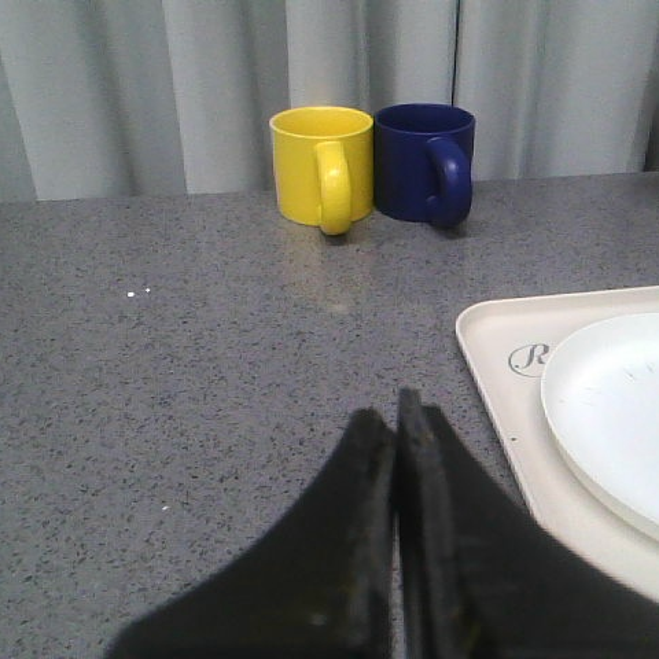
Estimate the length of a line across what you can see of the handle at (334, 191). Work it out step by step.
Real span ≈ 7.4 cm
Endpoints: (331, 141), (337, 234)
Span in the image = sqrt((337 - 331)^2 + (234 - 141)^2) = 93 px
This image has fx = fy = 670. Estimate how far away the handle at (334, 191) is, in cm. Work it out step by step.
Depth = focal length * real span / span in the image = 670 * 7.4 / 93 = 53.3 cm
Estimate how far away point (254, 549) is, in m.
0.074
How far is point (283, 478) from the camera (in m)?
0.336
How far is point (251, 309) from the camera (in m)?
0.470
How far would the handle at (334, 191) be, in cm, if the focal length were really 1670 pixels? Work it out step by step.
Depth = focal length * real span / span in the image = 1670 * 7.4 / 93 = 132.9 cm
